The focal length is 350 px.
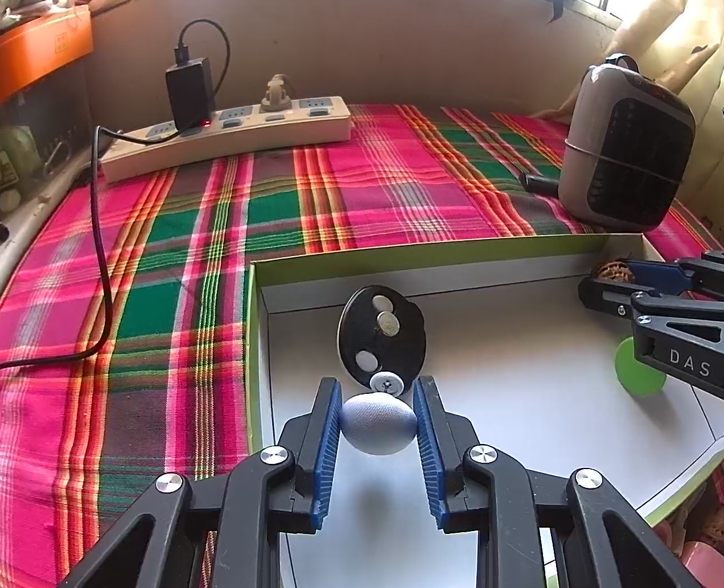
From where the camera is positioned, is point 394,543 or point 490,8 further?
point 490,8

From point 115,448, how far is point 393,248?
15.6 centimetres

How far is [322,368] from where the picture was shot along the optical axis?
14.9cm

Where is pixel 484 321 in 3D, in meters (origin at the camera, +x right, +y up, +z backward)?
(0.061, -0.014, -0.167)

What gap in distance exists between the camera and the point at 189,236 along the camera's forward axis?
20.9 cm

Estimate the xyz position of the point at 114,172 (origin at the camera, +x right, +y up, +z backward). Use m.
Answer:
(-0.241, 0.118, -0.263)

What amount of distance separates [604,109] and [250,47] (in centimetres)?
41.3

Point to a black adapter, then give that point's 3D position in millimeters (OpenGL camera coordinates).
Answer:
(189,91), at (-158, 183, -252)

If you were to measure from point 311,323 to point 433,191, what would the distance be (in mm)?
147

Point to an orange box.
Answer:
[12,60]

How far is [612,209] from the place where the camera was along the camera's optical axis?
8.48 inches

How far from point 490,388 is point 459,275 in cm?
5.9

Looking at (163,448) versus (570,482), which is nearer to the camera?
(570,482)

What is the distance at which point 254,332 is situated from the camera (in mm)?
126

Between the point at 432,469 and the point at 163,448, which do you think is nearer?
the point at 432,469

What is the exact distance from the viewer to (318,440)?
84mm

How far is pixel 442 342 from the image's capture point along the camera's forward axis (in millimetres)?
158

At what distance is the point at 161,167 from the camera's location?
276mm

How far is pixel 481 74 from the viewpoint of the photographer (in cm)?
41.1

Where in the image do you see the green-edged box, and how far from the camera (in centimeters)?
(319, 264), 15.2 centimeters
